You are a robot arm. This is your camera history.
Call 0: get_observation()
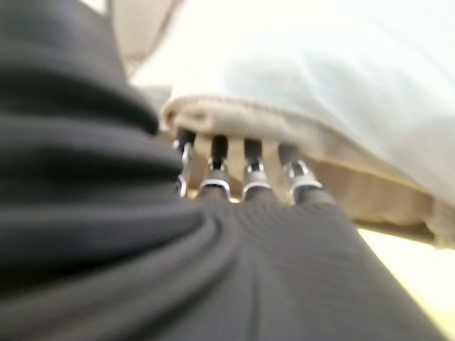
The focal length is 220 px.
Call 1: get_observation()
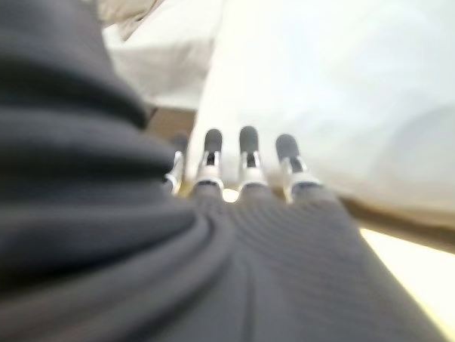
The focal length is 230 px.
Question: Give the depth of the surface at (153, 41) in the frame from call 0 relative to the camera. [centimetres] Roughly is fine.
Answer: 49 centimetres

